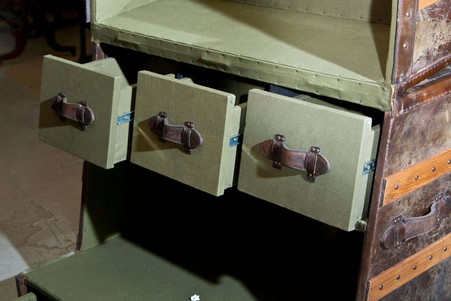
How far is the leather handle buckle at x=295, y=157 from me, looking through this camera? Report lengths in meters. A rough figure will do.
approximately 1.59 meters
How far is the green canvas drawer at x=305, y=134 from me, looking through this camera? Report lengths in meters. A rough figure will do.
approximately 1.59 meters
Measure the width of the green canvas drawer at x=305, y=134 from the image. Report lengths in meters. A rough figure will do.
approximately 0.27 meters
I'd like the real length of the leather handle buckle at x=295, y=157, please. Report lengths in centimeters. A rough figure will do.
approximately 13 centimeters
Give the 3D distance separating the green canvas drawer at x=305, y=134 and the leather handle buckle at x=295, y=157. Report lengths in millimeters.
approximately 46 millimeters
